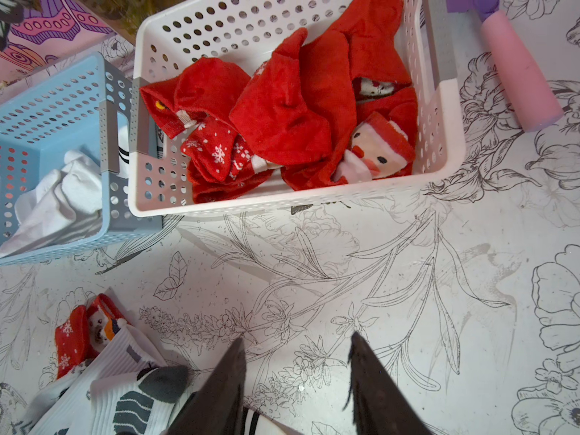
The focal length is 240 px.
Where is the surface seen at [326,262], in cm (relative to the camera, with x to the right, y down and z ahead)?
(3.9, 4.5, 26.2)

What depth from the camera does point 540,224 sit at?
7.98 inches

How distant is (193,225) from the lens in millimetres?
325

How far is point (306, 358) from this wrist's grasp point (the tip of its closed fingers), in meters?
0.186

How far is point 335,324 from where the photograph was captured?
9.92 inches

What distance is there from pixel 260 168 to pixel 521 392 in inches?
11.64

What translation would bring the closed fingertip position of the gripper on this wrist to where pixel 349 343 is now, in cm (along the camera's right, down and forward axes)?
(5.7, 6.9, 15.0)

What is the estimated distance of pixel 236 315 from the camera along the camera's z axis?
11.48 inches

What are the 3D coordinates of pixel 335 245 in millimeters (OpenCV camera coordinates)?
(49, 28, 260)

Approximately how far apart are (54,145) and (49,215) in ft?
0.569

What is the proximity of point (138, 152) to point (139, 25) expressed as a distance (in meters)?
0.157

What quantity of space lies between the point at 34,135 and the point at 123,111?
25.2 cm

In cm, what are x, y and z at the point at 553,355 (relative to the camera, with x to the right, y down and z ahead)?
(21.3, 10.3, 19.2)

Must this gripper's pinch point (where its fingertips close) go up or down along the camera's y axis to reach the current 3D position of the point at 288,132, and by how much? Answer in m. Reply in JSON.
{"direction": "up", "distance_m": 0.115}

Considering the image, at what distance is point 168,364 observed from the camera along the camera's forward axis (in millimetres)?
318

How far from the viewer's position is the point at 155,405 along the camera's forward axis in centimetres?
29.4

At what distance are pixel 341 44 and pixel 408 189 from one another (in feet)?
0.468

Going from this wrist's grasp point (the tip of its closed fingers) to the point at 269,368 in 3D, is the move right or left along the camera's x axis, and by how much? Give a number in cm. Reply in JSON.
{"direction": "left", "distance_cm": 2.6}

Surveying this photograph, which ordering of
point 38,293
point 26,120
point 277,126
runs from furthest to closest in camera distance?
point 38,293
point 26,120
point 277,126

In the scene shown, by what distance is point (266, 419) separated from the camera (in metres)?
0.266

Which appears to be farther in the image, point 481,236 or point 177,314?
point 177,314

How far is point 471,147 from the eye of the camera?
225 mm

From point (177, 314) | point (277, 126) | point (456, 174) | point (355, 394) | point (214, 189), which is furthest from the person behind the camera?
point (177, 314)

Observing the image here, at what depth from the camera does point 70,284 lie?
394 millimetres

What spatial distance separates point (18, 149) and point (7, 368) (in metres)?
0.341

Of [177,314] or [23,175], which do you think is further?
[23,175]

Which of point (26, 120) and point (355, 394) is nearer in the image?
point (355, 394)
